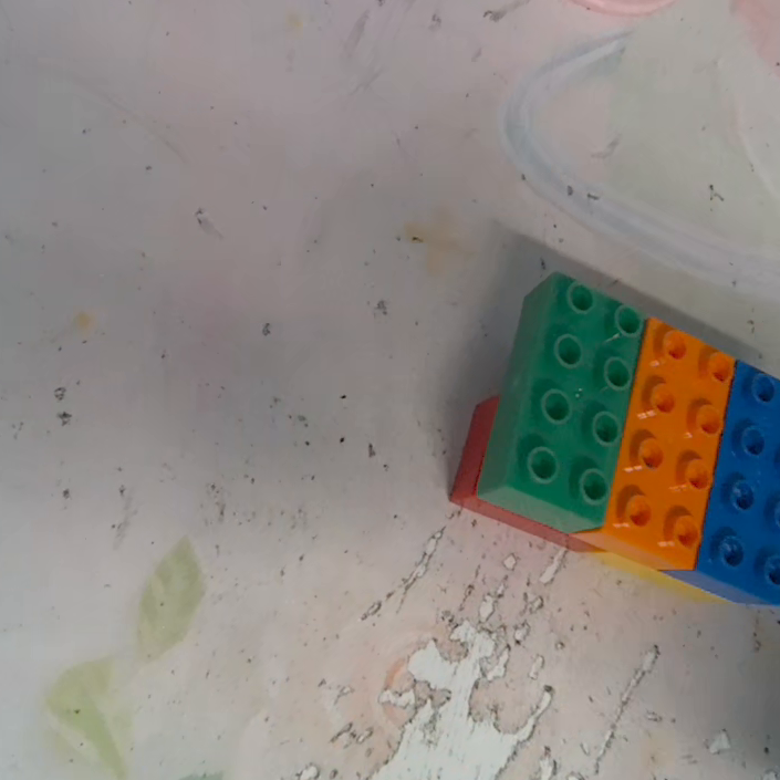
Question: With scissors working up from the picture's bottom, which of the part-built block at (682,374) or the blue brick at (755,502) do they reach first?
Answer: The blue brick

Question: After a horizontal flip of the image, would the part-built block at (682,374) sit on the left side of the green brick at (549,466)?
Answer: Yes

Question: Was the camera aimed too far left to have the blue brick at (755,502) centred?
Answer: Yes

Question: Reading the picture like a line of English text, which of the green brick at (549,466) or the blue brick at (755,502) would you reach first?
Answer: The green brick

